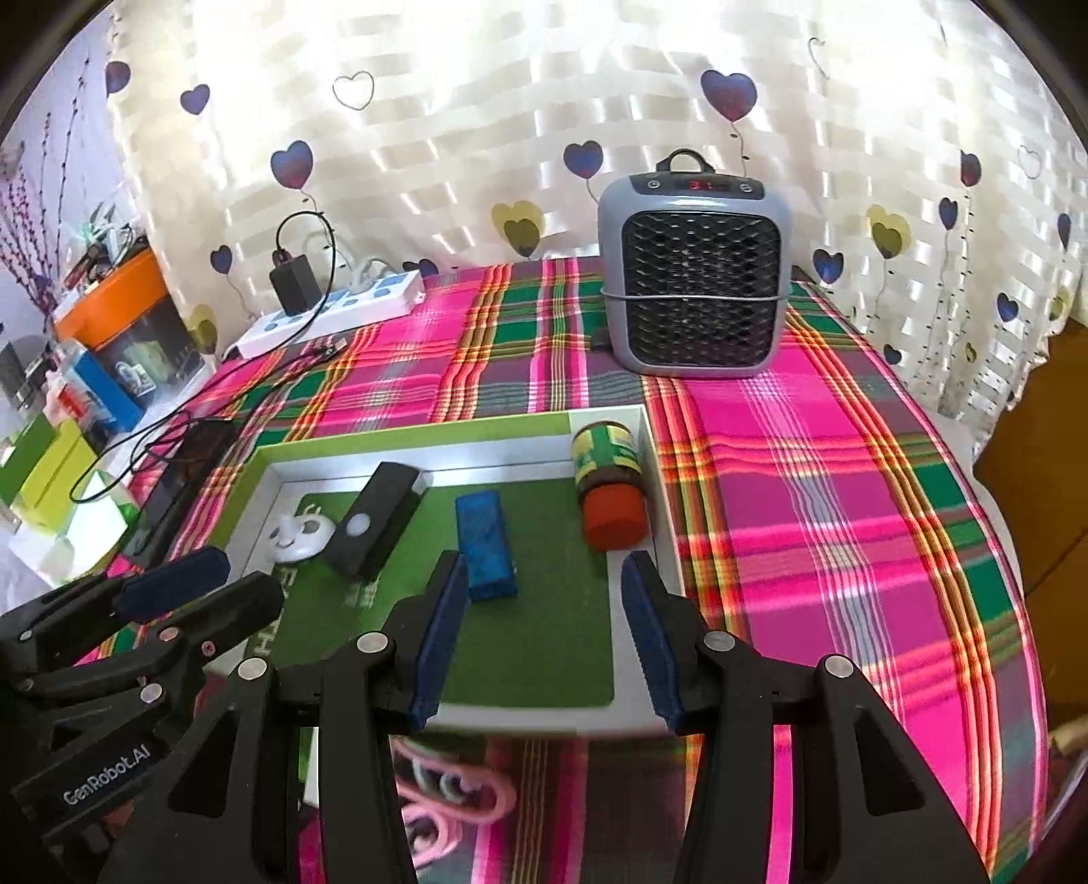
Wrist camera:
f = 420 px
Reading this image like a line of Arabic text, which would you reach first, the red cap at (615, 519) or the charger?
the red cap

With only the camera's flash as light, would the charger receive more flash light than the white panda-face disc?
no

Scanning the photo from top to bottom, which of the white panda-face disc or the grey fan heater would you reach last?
the white panda-face disc

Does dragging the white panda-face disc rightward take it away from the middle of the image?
no

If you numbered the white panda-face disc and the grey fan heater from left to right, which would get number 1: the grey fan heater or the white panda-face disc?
the white panda-face disc

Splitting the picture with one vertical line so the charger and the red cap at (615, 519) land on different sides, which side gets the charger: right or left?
left

